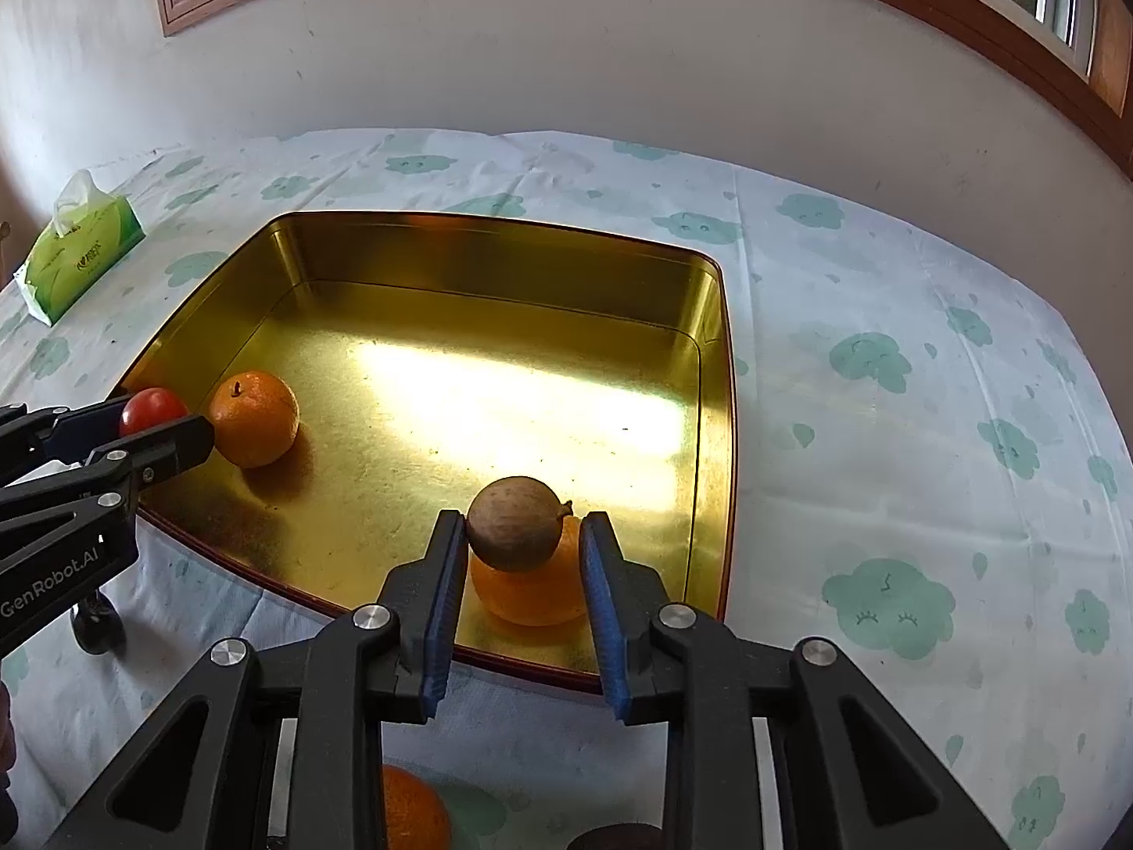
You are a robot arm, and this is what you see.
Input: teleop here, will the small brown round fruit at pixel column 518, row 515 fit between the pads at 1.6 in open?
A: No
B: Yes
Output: B
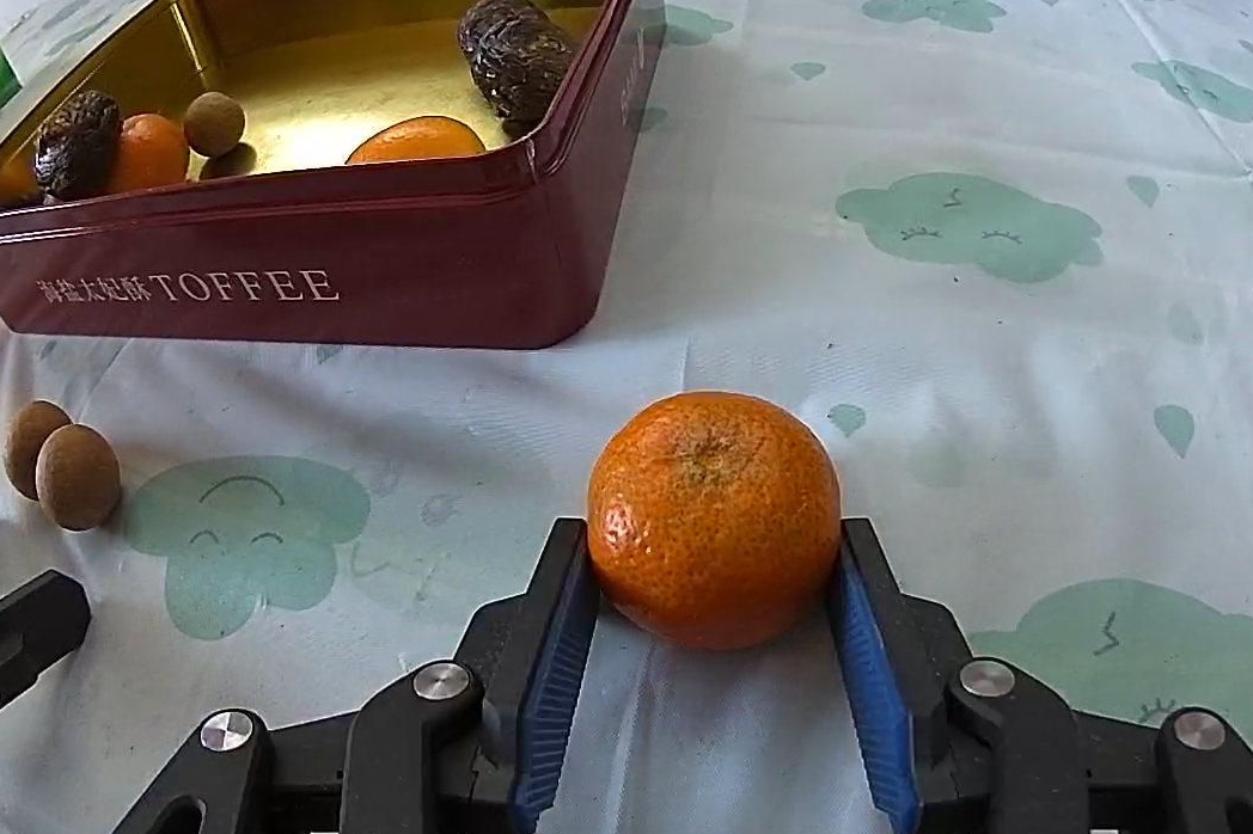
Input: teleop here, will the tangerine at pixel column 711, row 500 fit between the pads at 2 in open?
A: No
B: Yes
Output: B
